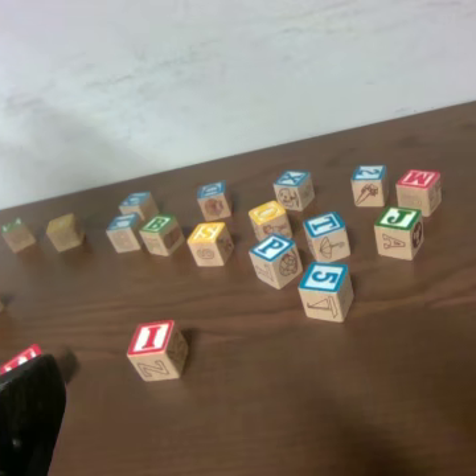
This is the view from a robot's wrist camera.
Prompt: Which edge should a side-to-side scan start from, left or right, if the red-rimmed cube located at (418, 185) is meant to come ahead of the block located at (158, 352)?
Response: right

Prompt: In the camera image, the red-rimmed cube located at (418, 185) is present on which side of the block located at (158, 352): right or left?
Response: right

